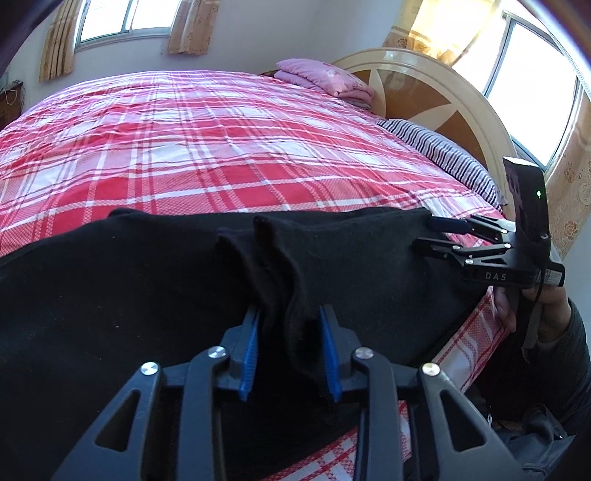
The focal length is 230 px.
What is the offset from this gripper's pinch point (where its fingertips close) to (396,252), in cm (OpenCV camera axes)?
(9.1, -3.4, 4.5)

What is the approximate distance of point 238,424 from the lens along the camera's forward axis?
8.1 cm

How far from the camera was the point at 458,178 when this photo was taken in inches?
24.28

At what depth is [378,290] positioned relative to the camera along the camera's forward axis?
0.485 feet

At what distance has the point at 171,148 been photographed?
21.7 cm

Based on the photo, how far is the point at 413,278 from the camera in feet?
0.554

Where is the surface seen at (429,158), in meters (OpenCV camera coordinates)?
(0.551, -0.366, 0.706)

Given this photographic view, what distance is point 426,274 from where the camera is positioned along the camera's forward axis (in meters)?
0.178

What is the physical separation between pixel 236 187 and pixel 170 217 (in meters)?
0.087

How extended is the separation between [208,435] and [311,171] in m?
0.264

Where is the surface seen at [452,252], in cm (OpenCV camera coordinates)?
(14.9, 0.0, 16.6)

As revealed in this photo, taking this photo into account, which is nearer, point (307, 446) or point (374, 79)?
point (307, 446)

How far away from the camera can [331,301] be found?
5.07 inches

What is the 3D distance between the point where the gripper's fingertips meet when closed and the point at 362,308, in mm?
48

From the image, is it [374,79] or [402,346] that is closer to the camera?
[402,346]

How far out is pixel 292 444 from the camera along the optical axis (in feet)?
0.273

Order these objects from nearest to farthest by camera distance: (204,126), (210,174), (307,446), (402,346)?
(307,446)
(402,346)
(210,174)
(204,126)

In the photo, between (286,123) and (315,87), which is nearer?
(286,123)

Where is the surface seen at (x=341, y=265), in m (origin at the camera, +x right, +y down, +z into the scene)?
(0.035, 0.008, 0.145)

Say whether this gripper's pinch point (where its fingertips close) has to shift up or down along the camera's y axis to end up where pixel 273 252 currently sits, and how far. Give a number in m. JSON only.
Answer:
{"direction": "up", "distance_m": 0.035}

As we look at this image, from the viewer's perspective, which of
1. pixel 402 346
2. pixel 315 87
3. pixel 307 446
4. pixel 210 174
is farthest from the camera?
pixel 315 87

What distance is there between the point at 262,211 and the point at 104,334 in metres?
0.138

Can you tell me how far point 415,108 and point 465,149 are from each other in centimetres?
38.3

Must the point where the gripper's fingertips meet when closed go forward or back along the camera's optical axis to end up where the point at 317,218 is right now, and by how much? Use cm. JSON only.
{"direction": "forward", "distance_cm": 5.0}

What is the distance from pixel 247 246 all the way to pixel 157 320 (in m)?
0.062

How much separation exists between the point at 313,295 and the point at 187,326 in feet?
0.229

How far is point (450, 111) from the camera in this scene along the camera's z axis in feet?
2.536
